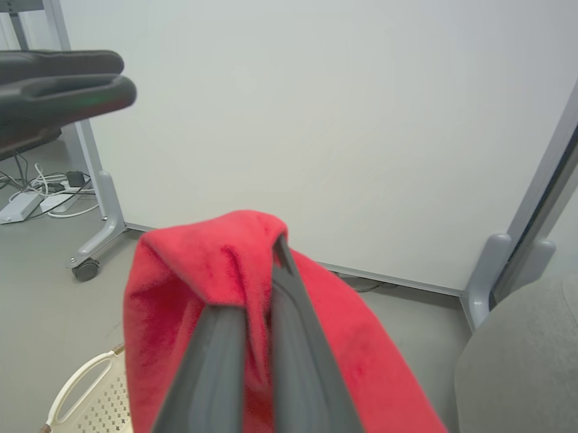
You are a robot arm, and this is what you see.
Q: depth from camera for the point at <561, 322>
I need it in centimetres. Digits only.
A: 31.7
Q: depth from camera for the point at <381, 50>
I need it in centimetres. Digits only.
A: 49.0
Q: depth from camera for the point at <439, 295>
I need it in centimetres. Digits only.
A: 78.8
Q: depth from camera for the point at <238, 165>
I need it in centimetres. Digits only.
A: 65.8
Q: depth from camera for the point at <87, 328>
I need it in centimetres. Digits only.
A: 62.2
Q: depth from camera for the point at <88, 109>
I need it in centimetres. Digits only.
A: 7.8
